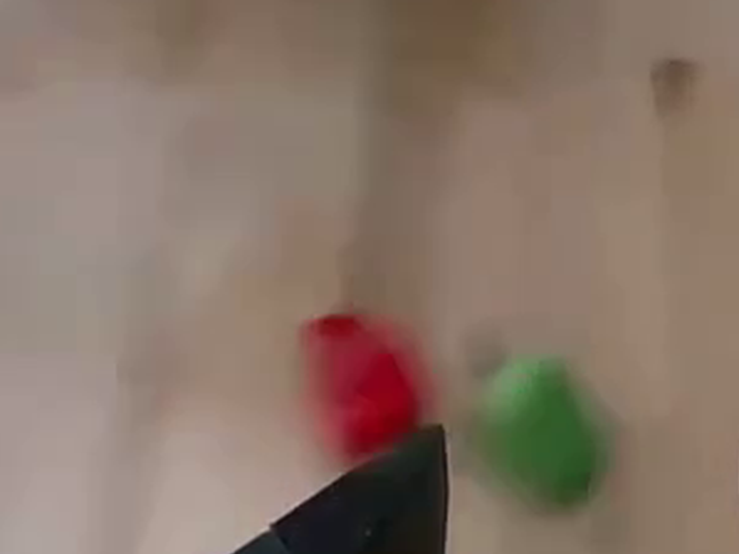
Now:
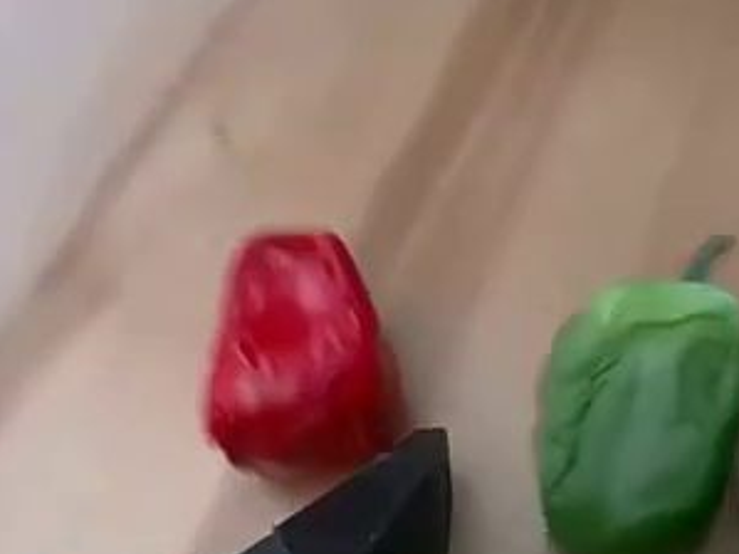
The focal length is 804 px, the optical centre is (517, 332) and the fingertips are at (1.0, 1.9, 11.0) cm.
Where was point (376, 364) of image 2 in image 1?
[405, 387]
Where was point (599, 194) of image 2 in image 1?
[477, 258]
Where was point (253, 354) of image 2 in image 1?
[349, 395]
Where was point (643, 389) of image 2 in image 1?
[542, 407]
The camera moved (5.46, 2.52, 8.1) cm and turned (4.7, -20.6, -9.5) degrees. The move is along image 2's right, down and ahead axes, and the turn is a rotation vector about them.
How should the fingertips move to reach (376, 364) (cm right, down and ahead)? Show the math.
In image 1: (405, 387)
Lens distortion: small
Corrected for the turn = (405, 387) rotated by (-4.7, 20.6, 9.5) degrees = (683, 460)
Parallax in x = 683 − 376 = 307 px
Pixels from centre = 683 − 517 = 166 px
Depth = (focal length × move right − pixels from centre × move ahead) / parallax = (804 × 5.46 − 166 × 8.1) / 307 = (4389.84 − 1344.6) / 307 = 3045.24 / 307 = 9.9 cm
Right of the camera = (x − centre x) × depth / focal length = (376 − 517) × 9.9 / 804 = -1.7 cm
Down from the camera = (y − centre y) × depth / focal length = (364 − 332) × 9.9 / 804 = 0.4 cm
From the fingertips = (right, down, depth) − fingertips = (-1.7, 0.4, 9.9) − (1.0, 1.9, 11.0) = (-2.7, -1.5, -1.1) cm
Between the fingers? maybe
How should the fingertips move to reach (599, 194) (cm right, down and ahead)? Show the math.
In image 1: (477, 258)
Lens distortion: small
Corrected for the turn = (477, 258) rotated by (-4.7, 20.6, 9.5) degrees = (781, 342)
Parallax in x = 781 − 599 = 182 px
Pixels from centre = 781 − 517 = 264 px
Depth = (focal length × move right − pixels from centre × move ahead) / parallax = (804 × 5.46 − 264 × 8.1) / 182 = (4389.84 − 2138.4) / 182 = 2251.44 / 182 = 12.4 cm
Right of the camera = (x − centre x) × depth / focal length = (599 − 517) × 12.4 / 804 = 1.3 cm
Down from the camera = (y − centre y) × depth / focal length = (194 − 332) × 12.4 / 804 = -2.1 cm
From the fingertips = (right, down, depth) − fingertips = (1.3, -2.1, 12.4) − (1.0, 1.9, 11.0) = (0.3, -4.0, 1.4) cm
Between the fingers? no
